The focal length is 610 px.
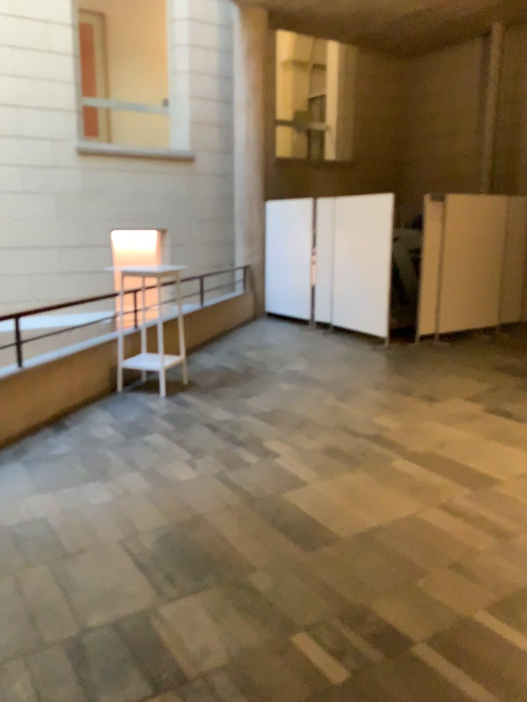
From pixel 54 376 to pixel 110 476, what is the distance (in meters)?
1.32

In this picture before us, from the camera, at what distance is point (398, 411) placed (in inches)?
197

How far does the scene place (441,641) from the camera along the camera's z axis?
2378 millimetres

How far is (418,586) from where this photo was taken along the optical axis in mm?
2725

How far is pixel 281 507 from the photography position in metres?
3.43

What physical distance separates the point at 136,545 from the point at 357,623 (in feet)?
3.81

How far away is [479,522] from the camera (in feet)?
10.8

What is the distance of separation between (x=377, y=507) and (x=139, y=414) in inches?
89.1

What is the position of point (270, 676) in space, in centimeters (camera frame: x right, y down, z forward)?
(2, 116, 220)

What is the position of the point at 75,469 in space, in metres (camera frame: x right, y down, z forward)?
(-1.20, 0.76, 3.90)

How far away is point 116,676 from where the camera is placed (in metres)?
2.18

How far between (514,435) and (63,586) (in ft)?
10.9

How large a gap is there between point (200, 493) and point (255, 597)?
1040 mm

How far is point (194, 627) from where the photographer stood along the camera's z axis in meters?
2.46

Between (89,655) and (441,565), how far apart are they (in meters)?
1.60

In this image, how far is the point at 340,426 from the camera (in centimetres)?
469

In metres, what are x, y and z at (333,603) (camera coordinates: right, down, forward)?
(0.30, 1.08, 2.60)

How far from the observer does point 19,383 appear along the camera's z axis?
452 centimetres
